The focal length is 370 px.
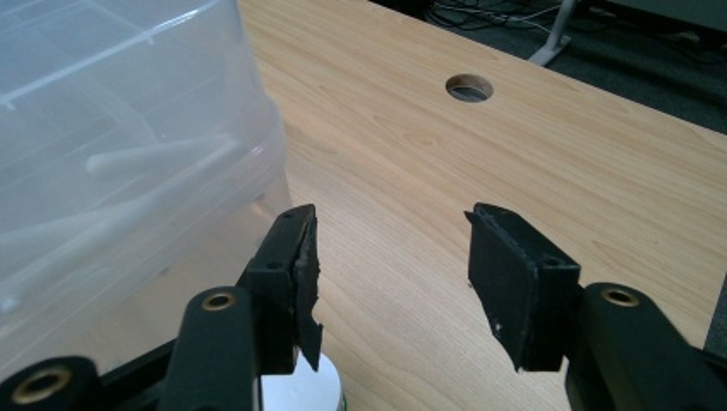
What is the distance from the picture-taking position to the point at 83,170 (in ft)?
0.439

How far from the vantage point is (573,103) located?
0.375 m

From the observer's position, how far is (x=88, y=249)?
141mm

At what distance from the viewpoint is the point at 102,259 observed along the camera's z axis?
14.6 centimetres

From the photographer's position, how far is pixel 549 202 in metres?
0.301

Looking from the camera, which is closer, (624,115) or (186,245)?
(186,245)

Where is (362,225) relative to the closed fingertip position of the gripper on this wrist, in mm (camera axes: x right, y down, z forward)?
(-9, 9, 178)

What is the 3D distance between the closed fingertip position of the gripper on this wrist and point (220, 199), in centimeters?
10.0

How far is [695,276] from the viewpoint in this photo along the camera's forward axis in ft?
0.854

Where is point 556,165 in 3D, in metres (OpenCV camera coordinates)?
(0.170, -0.035, 0.326)

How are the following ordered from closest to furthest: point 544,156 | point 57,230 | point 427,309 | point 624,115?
1. point 57,230
2. point 427,309
3. point 544,156
4. point 624,115

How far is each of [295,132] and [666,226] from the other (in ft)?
1.043

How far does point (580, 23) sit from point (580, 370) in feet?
6.931

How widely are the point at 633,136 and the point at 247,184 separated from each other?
0.353m

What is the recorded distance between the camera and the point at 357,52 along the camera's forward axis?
436mm

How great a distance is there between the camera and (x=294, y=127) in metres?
0.360

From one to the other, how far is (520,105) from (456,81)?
0.074 m

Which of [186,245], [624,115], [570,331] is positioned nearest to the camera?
[570,331]

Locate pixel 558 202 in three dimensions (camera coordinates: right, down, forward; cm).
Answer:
(15.8, -0.2, 30.1)

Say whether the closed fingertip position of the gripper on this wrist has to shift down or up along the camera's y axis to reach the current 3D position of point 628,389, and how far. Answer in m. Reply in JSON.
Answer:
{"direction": "down", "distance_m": 0.018}

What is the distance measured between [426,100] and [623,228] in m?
0.209

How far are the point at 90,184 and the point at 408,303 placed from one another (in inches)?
7.49

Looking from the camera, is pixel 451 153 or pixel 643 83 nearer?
pixel 451 153

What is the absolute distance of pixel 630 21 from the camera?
167.1 cm

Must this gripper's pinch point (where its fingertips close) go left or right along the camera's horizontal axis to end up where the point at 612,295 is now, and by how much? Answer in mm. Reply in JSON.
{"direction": "right", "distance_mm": 36}

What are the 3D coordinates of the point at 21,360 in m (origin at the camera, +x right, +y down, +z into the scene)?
(-0.127, 0.058, 0.138)

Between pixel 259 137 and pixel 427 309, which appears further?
pixel 427 309
